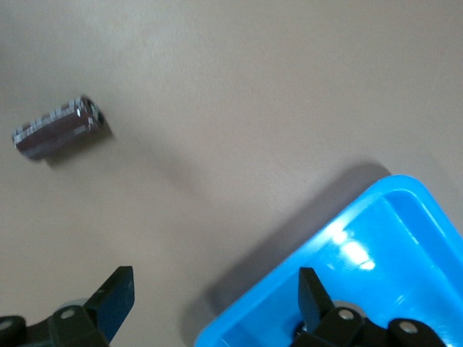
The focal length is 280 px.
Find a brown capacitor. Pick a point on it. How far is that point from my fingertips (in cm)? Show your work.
Where the fingertips would meet: pixel (216, 282), depth ≈ 16.4 cm
Brown capacitor: pixel (79, 118), depth ≈ 21.8 cm
Forward = object depth - fingertip depth = 21.8 - 16.4 = 5.4 cm
Right of the fingertips ≈ -11.0 cm
Down from the fingertips ≈ -10.7 cm
Distance = √(forward² + right² + down²) = √(5.4² + (-11.0)² + (-10.7)²) = 16.3 cm
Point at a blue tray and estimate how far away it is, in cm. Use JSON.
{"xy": [388, 256], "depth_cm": 28.7}
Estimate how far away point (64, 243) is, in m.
0.25
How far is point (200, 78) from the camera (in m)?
0.25
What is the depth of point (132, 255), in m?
0.26
